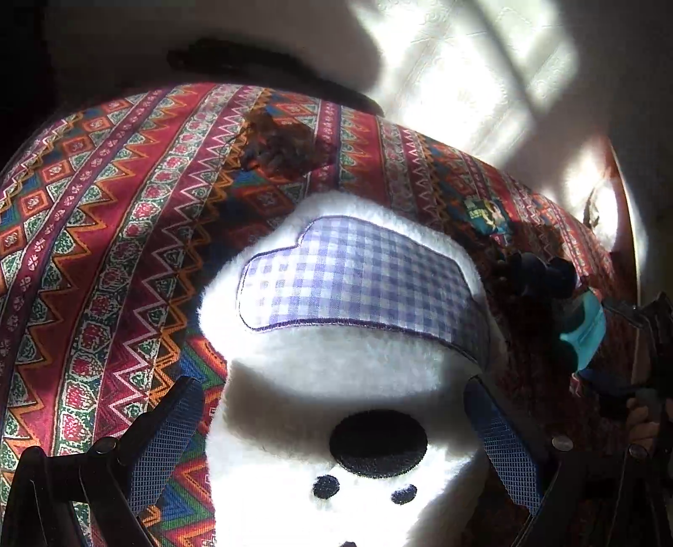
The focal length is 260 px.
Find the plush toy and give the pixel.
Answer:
(337, 379)

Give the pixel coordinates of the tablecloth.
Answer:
(105, 236)

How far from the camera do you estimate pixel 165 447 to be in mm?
61
